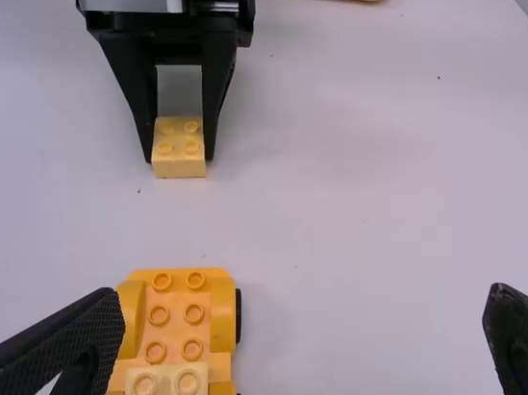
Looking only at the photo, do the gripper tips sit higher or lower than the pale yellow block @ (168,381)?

The gripper tips are higher in the photo.

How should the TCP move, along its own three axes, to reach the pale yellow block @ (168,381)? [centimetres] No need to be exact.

Move the gripper 5 cm left, 7 cm down and 3 cm forward.

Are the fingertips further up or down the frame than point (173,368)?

The fingertips are further up in the frame.

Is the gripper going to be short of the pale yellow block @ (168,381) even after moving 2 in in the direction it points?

no

